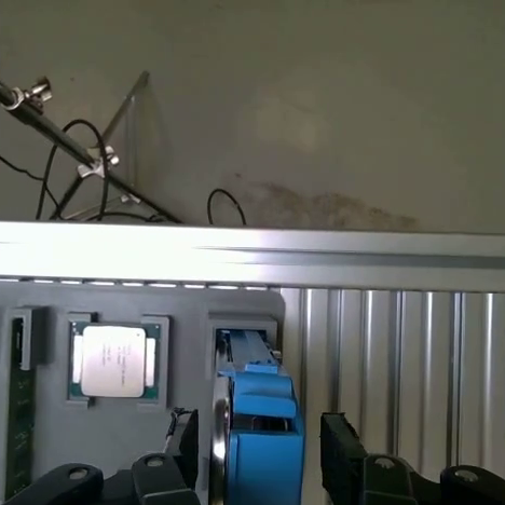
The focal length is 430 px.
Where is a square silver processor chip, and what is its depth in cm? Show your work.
Location: (113, 356)
Opposite edges: (112, 396), (114, 325)
Size in pixels = sqrt((114 - 112)^2 + (396 - 325)^2) = 71 px
True size ≈ 4.2 cm
Distance from the camera = focal length * true size / size in pixels = 430 * 4.2 / 71 = 25.4 cm
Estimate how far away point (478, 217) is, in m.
1.123
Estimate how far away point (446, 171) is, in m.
1.128
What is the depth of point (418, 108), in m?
1.136
